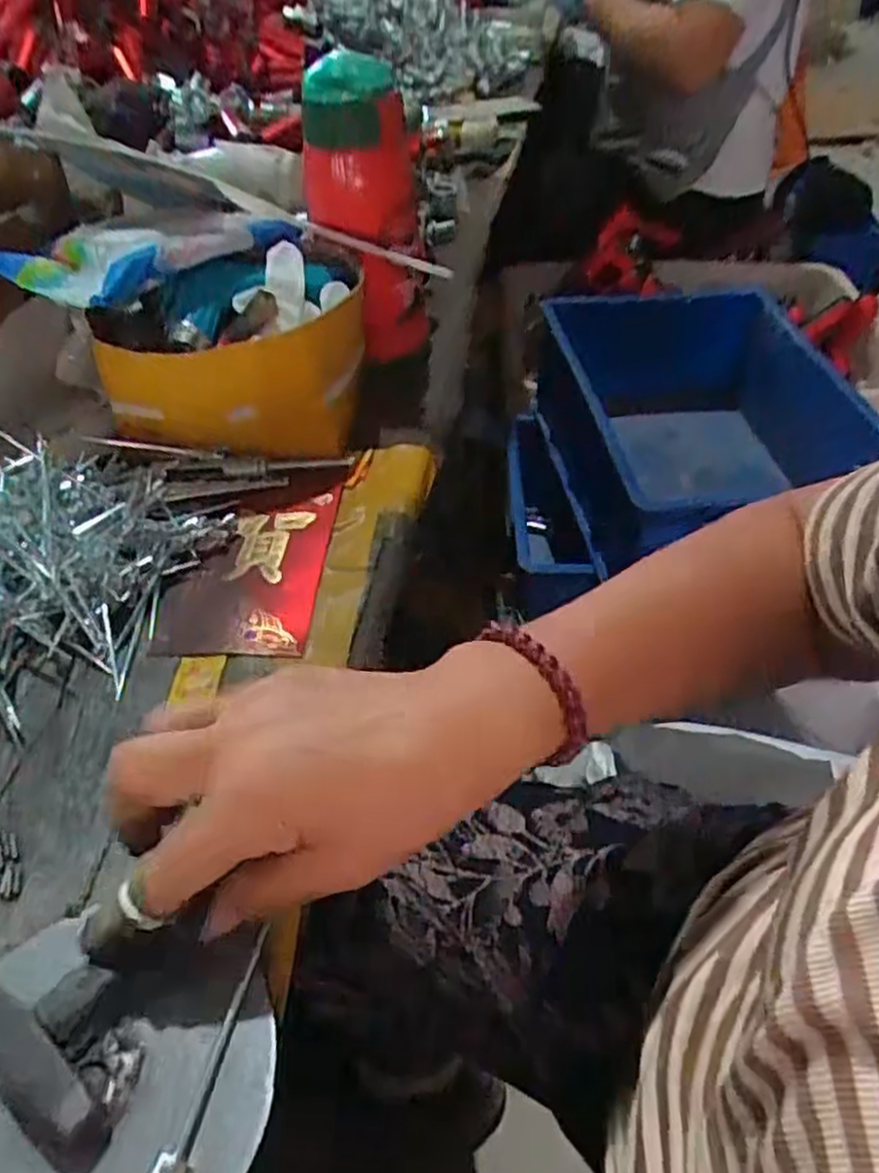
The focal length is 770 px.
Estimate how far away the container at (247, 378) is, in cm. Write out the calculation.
Endpoints: (92, 354), (365, 354)
True size ≈ 19.2 cm
Size in the image = 365 − 92 = 273 px
Depth = focal length × true size ÷ size in the image = 770 × 19.2 ÷ 273 = 54.2 cm
